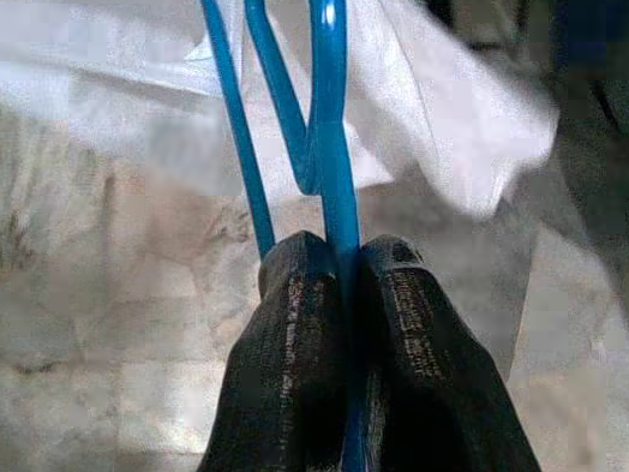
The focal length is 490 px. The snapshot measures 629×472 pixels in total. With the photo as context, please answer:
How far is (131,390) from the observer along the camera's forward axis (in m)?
0.810

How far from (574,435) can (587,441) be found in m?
0.018

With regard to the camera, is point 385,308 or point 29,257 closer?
point 385,308

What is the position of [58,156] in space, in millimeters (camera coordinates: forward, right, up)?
(1085, -583, 179)

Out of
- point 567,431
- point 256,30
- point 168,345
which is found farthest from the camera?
point 168,345

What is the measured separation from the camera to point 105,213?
3.254 ft

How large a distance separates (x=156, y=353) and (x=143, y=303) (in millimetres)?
103

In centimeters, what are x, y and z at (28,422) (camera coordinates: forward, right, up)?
(79.6, -48.7, -31.7)

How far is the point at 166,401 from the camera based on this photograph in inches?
31.42

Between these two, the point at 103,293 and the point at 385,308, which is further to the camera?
the point at 103,293

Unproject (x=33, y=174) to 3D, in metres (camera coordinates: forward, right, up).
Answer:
(1.062, -0.629, 0.136)

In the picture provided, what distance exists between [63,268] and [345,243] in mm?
979

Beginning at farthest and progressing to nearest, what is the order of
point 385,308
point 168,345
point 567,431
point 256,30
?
point 168,345
point 567,431
point 256,30
point 385,308

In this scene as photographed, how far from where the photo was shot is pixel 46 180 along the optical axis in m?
1.048

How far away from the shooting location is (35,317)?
0.881 metres

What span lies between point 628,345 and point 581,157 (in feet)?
1.209

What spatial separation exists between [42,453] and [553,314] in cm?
87.3

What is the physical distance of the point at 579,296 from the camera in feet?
2.676

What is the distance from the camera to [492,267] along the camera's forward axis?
0.856 m

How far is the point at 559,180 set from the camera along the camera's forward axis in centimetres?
92.9

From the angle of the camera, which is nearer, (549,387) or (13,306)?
(549,387)

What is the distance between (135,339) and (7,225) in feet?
1.338

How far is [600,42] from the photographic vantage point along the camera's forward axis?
80.7 cm
